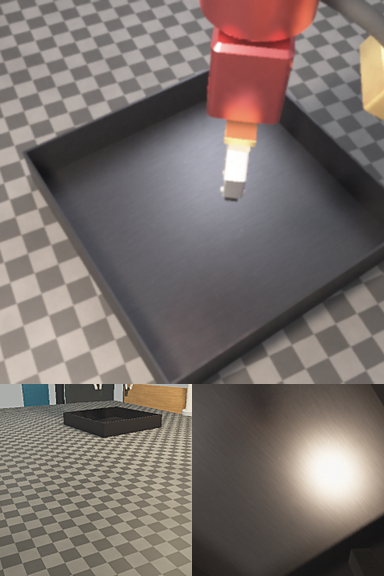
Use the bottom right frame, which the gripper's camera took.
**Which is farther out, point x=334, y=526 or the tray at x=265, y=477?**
Point x=334, y=526.

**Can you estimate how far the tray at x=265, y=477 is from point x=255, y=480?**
1.0 centimetres.

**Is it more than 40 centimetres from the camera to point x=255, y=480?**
Nope.

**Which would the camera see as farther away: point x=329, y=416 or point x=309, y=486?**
Point x=309, y=486.

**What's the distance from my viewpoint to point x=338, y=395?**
18.3 centimetres.

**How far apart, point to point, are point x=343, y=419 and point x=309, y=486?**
7.1 centimetres.

